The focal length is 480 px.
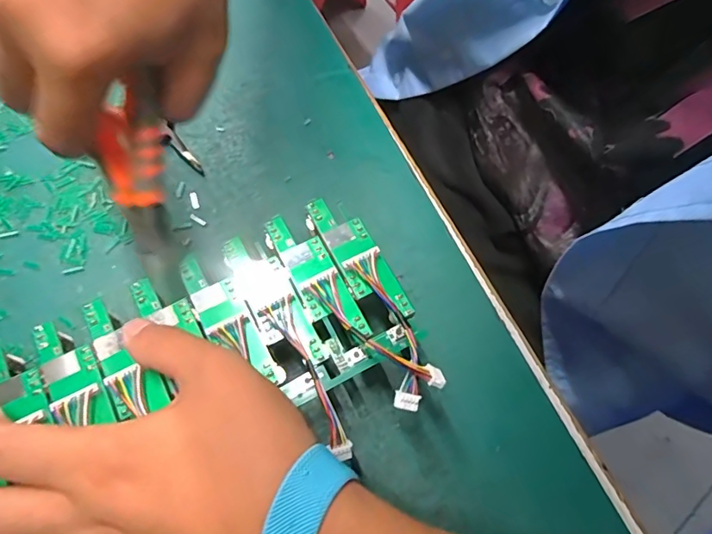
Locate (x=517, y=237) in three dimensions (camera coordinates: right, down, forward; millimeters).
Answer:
(112, -21, 331)

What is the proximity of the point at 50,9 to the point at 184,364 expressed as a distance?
0.140 metres

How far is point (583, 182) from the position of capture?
28.8 centimetres

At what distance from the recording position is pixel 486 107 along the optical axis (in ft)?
1.079

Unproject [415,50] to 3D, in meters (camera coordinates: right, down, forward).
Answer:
(0.047, -0.169, 0.375)

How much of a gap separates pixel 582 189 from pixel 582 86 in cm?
5.9

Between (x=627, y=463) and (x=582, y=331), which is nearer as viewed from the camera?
(x=582, y=331)

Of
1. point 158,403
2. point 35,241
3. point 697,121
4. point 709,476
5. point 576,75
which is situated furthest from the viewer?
point 709,476

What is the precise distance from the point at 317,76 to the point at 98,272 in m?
0.203

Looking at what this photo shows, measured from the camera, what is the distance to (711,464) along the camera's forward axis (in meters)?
0.871

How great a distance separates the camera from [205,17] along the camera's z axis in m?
0.187

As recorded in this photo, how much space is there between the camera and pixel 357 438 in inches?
10.46

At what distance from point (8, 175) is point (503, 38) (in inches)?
12.95

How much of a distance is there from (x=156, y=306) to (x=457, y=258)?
17.9 centimetres

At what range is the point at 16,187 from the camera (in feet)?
1.024

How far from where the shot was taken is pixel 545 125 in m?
0.306

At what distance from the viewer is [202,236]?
1.002 ft

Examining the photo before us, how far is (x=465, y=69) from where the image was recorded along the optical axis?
336mm

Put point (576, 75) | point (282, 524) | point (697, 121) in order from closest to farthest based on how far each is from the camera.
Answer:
point (282, 524) → point (697, 121) → point (576, 75)

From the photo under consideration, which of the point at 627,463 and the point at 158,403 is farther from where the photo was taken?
the point at 627,463

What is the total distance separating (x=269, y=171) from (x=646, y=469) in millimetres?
919

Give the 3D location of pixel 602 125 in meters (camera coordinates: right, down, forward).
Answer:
(0.134, -0.077, 0.261)

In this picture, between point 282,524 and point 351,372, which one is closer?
point 282,524
